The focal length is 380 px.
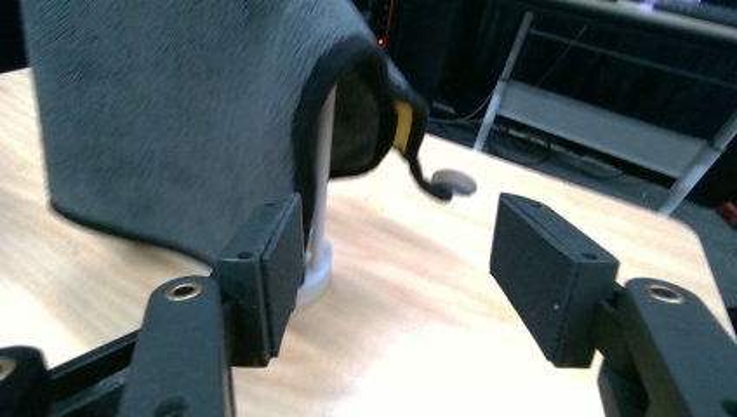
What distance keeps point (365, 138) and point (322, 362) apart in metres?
0.14

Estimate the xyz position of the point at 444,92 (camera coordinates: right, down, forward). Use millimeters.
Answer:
(410, -619, 2029)

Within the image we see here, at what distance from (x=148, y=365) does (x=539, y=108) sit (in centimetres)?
166.4

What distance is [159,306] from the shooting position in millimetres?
64

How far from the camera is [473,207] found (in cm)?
37.8

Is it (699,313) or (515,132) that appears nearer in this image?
(699,313)

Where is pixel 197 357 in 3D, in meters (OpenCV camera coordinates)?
(-0.024, 0.021, 0.053)

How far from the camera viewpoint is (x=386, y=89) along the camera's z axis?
0.18 meters

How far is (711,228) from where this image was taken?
1.58m

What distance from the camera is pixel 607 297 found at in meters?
0.07

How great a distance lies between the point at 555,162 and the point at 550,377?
178.9cm

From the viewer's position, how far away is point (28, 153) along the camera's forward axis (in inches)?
13.83

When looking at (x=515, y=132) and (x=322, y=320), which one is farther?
(x=515, y=132)

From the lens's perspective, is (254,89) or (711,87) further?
(711,87)

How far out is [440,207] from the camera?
370 mm

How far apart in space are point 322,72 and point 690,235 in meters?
0.44

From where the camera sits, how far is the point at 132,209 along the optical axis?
0.721ft

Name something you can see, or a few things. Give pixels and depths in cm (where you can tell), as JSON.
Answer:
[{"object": "dark grey cloth", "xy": [176, 113], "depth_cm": 18.9}, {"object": "white stand", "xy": [320, 216]}]
